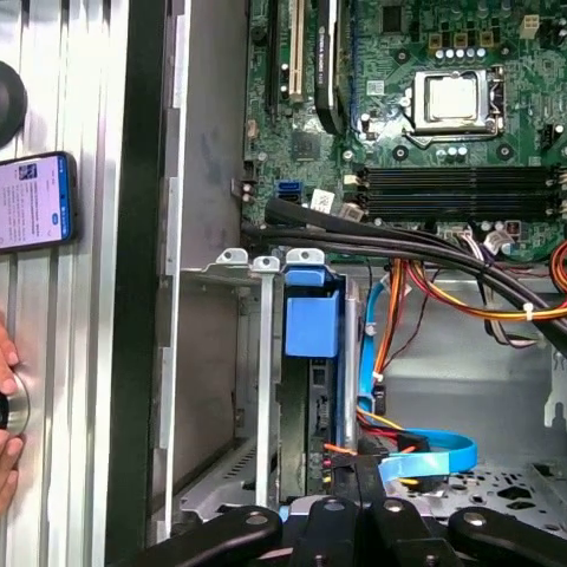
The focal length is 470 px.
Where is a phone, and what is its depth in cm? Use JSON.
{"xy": [12, 206], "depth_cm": 39.4}
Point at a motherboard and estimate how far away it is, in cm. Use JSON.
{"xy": [422, 115], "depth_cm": 34.1}
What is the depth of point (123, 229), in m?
0.20
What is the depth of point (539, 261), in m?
0.33
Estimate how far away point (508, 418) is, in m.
0.34
